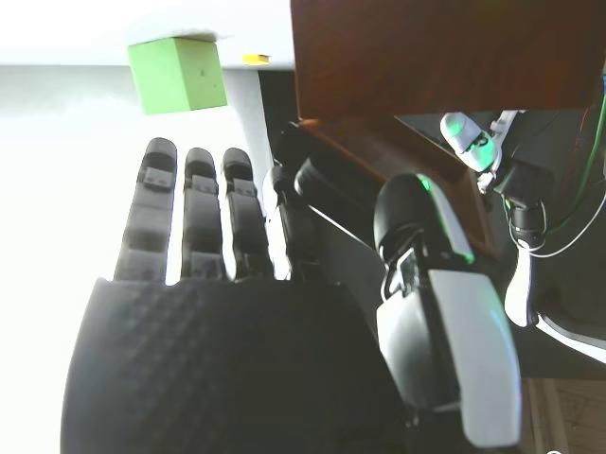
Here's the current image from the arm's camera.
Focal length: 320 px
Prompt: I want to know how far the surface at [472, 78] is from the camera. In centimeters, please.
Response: Depth: 14.4 cm.

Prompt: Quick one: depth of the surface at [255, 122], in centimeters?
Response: Roughly 69.6 cm.

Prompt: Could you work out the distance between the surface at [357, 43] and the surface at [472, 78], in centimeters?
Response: Straight line: 5.6 cm.

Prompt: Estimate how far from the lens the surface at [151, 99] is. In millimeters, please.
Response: Depth: 298 mm.

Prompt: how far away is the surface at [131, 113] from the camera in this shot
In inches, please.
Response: The camera is 18.3 in from the surface at [131, 113].

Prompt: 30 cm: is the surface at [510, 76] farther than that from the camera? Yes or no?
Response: No.

